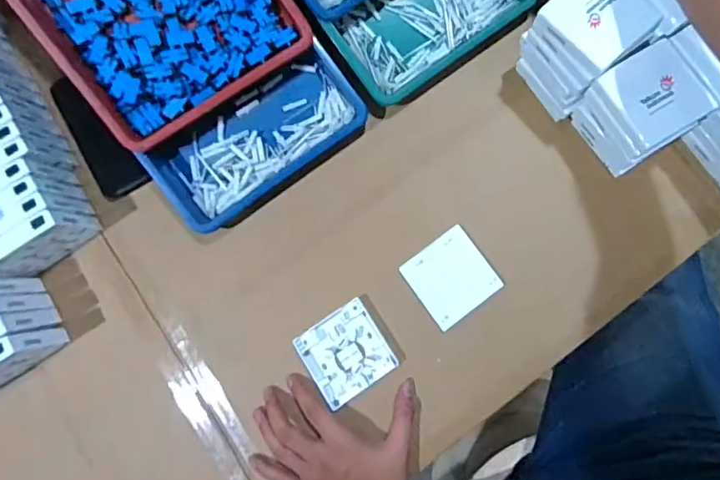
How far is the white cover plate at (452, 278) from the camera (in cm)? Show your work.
Edges: (426, 246), (474, 310)
Actual size ≈ 9.2 cm
Size in pixels = √((474 − 426)² + (310 − 246)²) = 80 px
Focal length ≈ 520 px
Depth = focal length × actual size ÷ size in pixels = 520 × 9.2 ÷ 80 = 59.8 cm
